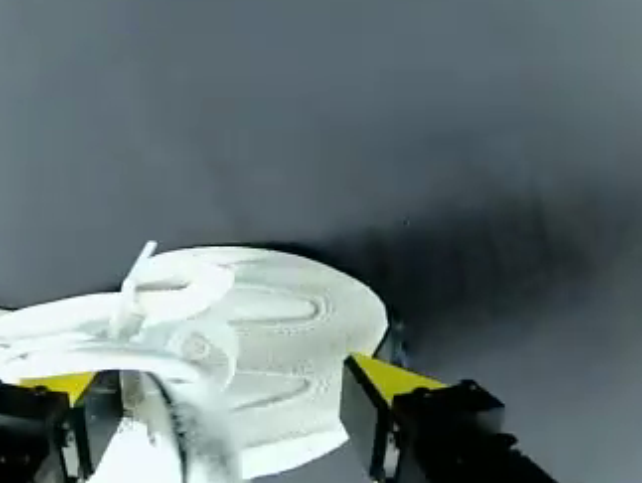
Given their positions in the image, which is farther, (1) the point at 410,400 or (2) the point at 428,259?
(2) the point at 428,259

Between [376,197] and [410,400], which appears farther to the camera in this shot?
[376,197]

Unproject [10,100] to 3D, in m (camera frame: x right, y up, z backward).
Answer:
(-0.177, 0.081, -0.183)

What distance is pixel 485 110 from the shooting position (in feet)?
0.566

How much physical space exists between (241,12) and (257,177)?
7.9 cm

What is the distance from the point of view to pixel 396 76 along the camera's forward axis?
0.173 meters

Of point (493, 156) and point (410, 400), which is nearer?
point (410, 400)

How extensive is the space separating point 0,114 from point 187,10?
132 mm

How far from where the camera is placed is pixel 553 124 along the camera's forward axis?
0.563ft

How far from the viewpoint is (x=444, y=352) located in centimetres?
19.1

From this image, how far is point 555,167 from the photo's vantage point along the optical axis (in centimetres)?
17.5

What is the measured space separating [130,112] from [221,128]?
0.049 m

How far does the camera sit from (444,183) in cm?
17.9

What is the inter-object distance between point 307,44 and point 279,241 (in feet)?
0.294

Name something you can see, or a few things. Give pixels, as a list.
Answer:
- shoe (263, 324)

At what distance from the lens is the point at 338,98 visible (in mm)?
175

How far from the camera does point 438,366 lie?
7.58 inches

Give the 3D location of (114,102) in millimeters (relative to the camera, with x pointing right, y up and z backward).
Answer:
(-101, 69, -180)
